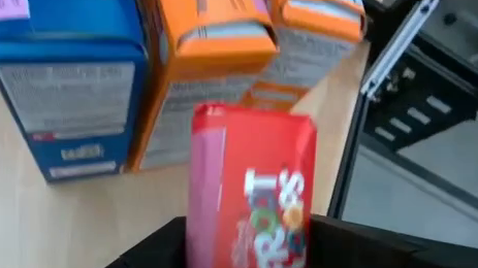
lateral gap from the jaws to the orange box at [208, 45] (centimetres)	left 1.1
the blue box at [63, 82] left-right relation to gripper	left
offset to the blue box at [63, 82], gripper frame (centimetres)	left 5.5, up 4.7 and forward 0.6
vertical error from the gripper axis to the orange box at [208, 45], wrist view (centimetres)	up 5.7
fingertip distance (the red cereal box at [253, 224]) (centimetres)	2.6
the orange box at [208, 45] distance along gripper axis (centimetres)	1.3
